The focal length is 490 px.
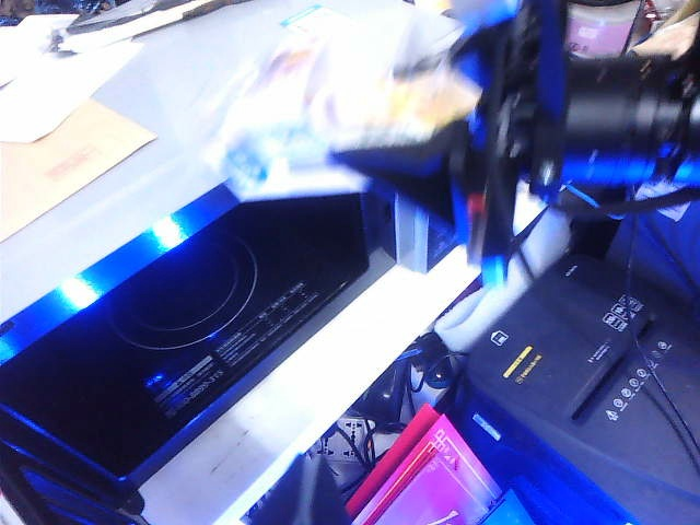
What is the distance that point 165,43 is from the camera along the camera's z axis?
0.423 metres

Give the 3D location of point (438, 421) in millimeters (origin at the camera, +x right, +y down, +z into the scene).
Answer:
(112, 224, 705)

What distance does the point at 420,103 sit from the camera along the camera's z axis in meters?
0.255

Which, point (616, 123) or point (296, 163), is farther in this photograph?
point (296, 163)

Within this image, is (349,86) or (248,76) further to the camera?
(248,76)

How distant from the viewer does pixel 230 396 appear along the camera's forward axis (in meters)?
0.474

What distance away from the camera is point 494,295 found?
2.696 ft

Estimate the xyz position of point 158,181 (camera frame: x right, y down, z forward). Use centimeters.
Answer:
(-12.7, -5.2, 31.6)

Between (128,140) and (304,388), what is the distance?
286 millimetres

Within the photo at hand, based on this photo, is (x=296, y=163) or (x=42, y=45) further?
(x=42, y=45)

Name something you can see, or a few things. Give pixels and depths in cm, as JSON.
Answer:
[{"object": "brown envelope", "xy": [60, 164], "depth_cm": 33.0}]

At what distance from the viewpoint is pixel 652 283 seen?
815mm

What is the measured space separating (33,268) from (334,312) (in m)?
0.306

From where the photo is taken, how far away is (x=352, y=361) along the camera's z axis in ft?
1.707

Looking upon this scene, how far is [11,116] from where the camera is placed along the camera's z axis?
1.206 feet

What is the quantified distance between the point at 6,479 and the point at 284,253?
0.370 m

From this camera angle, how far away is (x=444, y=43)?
388mm

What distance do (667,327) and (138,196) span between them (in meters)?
0.772
